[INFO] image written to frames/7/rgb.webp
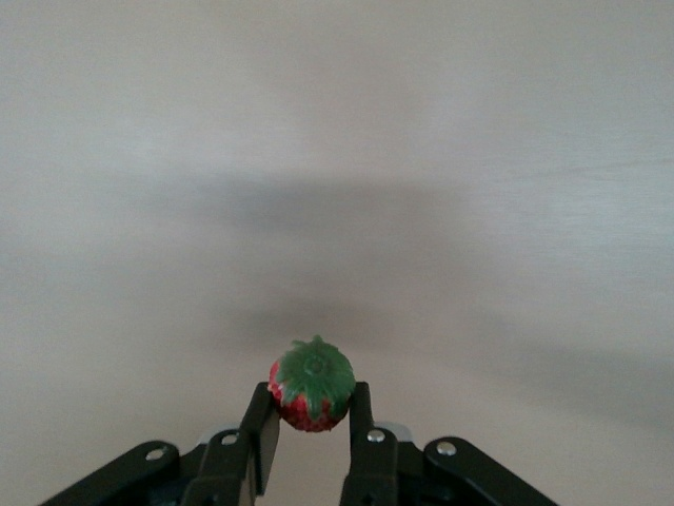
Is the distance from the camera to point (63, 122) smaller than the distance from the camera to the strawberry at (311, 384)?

no

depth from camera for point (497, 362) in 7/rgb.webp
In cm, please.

25.3

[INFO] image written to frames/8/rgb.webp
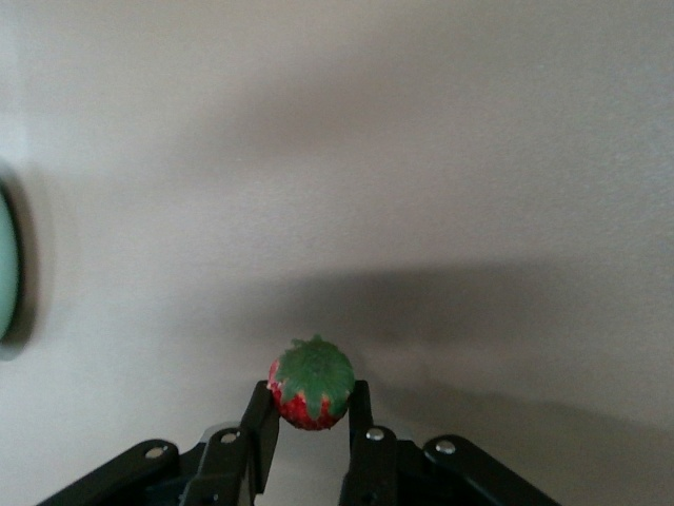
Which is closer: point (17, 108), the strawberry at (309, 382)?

strawberry at (309, 382)

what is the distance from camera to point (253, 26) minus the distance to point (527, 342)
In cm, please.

5.7

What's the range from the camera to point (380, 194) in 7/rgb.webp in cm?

25.7

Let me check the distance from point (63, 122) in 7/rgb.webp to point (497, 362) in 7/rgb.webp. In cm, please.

35.4

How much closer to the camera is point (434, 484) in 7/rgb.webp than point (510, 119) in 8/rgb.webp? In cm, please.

4.0

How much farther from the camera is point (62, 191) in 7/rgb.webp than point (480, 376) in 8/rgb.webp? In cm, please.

16.2

